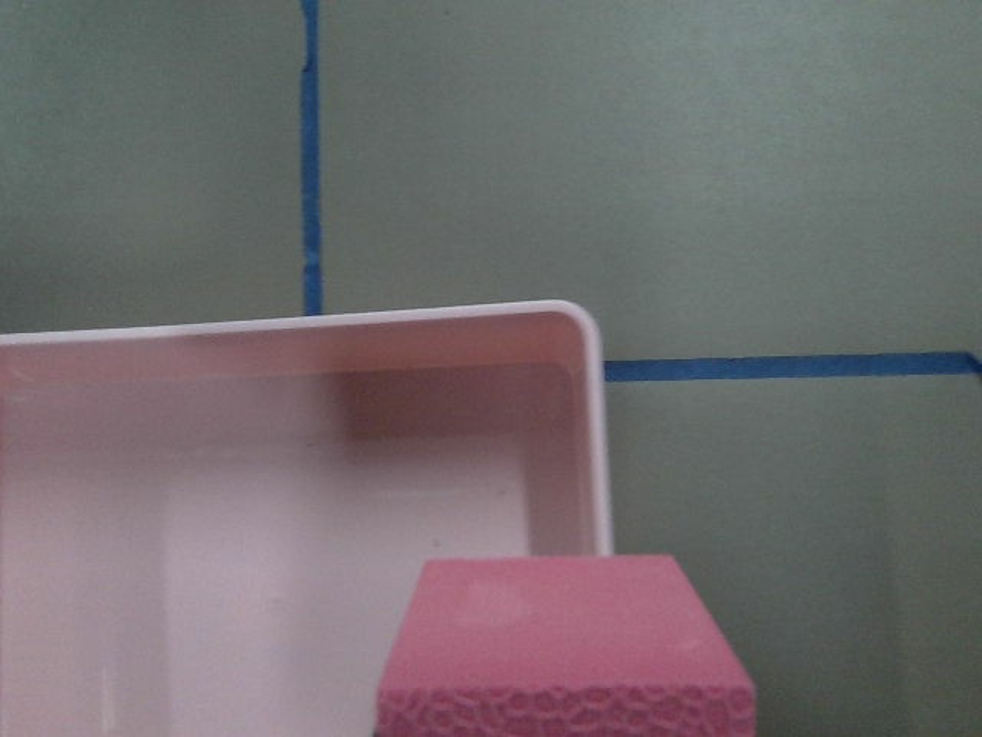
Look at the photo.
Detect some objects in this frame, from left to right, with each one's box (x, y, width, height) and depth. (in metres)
- pink plastic tray: [0, 302, 611, 435]; 0.356 m
- blue tape: [301, 0, 21, 315]; 0.369 m
- blue tape: [605, 352, 377, 30]; 0.320 m

